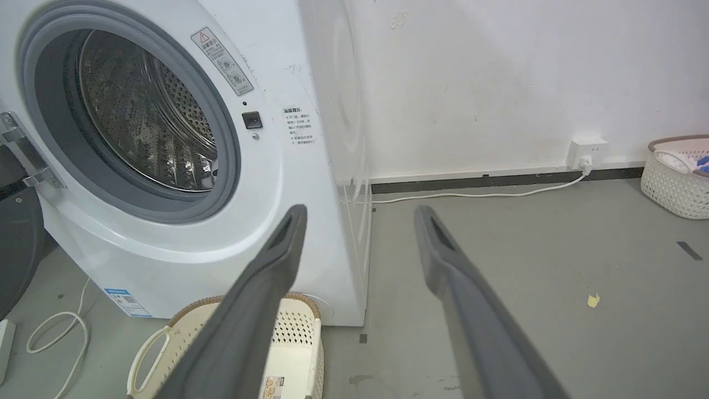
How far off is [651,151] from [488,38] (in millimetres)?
595

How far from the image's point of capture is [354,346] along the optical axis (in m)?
0.56

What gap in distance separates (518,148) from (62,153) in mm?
1096

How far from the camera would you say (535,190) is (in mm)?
881

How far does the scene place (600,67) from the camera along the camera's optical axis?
718mm

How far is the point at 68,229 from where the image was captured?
49.6 centimetres

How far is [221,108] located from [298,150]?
114 millimetres

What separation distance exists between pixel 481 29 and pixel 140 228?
35.73 inches

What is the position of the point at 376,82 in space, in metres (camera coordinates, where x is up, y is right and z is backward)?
(0.329, 0.069, -0.788)

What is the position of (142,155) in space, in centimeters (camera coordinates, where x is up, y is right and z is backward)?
(8.5, -45.7, -57.9)

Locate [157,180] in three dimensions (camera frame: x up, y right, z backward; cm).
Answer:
(2.9, -40.5, -55.3)

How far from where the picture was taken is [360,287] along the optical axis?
541 mm

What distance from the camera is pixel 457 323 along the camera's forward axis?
7.1cm

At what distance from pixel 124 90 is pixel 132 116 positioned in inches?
2.11

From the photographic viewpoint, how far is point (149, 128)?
1.945 ft

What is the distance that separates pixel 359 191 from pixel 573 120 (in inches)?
27.75

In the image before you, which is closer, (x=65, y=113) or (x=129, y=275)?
(x=65, y=113)

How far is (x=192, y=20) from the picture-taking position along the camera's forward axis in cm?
29.6

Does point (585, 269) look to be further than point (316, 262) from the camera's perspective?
Yes

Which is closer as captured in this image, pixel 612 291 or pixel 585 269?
pixel 612 291

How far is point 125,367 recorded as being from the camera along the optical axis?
583 mm

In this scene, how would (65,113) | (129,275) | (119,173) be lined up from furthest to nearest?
(129,275), (119,173), (65,113)

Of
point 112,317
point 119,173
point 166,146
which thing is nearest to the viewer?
point 119,173
